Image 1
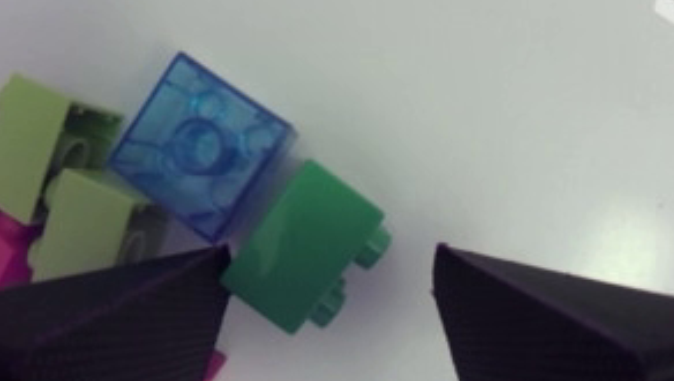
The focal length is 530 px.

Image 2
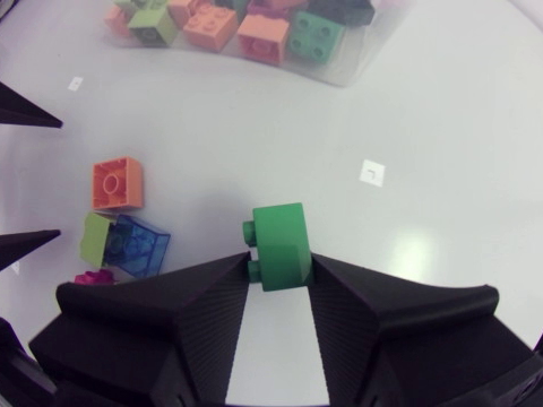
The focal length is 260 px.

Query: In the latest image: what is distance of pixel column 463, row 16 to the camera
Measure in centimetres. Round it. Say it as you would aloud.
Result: eighteen centimetres
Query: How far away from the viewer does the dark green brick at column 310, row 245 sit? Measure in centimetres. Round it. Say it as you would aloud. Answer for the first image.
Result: eleven centimetres
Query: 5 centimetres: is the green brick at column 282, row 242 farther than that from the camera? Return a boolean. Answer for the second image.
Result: true
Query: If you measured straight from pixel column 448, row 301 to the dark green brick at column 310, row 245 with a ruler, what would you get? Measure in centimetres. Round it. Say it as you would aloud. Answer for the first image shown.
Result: three centimetres
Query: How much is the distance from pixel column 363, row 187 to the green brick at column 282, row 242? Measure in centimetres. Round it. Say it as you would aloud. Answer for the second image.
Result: nine centimetres
